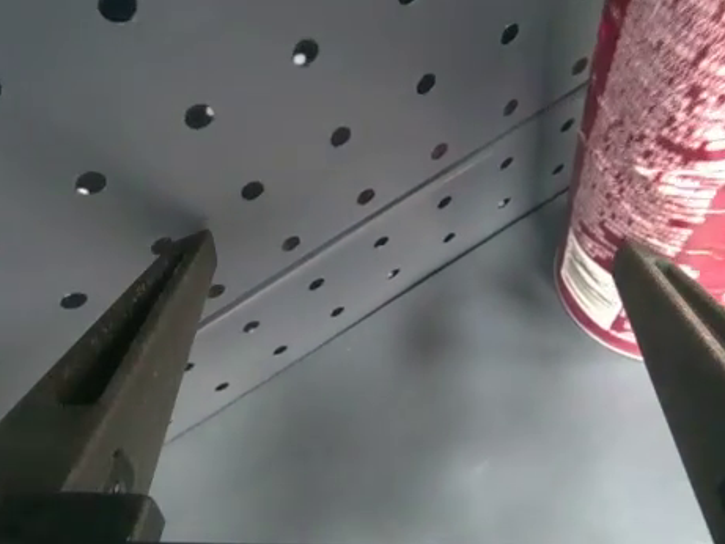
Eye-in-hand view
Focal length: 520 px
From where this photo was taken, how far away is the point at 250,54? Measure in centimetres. The estimated depth of the point at 250,54 from the camera is 10.0 centimetres.
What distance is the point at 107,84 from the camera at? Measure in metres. The point at 107,84 lies at roughly 0.091 metres from the camera.
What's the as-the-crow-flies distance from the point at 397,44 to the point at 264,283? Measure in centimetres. The actual distance between the point at 397,44 and the point at 264,283 is close to 7.6 centimetres.
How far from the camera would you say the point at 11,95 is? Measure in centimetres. The z-distance from the camera to the point at 11,95 is 8.5 centimetres.
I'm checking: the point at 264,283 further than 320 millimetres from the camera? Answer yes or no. No.
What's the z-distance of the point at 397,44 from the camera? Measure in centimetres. Seen from the camera, the point at 397,44 lies at a depth of 11.5 centimetres.
